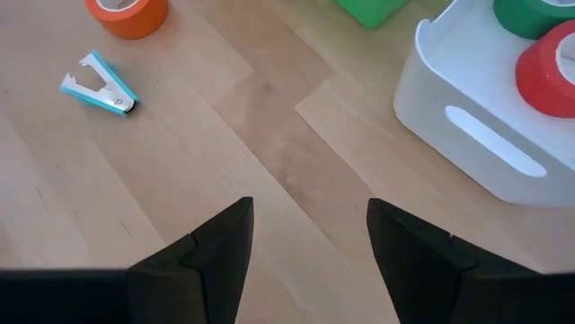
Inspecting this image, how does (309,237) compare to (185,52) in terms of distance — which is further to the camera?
(185,52)

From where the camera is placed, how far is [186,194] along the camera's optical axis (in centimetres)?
22.5

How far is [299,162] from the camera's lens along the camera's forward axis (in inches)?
8.75

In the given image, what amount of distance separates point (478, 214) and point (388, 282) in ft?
0.498

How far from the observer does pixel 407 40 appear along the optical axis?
23.8cm

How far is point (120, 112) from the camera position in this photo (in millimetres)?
236

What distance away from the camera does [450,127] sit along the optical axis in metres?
0.184

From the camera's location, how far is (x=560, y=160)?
131 millimetres

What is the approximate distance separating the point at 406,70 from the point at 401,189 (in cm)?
8.3

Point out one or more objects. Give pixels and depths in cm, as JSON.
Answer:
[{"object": "orange tape roll", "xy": [126, 13], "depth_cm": 24.1}]

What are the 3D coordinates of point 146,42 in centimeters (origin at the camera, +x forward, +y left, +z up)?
(26.1, 12.5, 10.6)

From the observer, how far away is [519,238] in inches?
7.70

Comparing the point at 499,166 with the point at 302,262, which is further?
the point at 302,262

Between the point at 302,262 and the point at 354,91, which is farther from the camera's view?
the point at 354,91

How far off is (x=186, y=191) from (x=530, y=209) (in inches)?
9.74

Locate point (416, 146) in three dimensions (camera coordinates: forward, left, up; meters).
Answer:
(0.217, -0.097, 0.011)

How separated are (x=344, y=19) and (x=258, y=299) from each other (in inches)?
9.13

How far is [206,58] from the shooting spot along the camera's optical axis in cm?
25.1
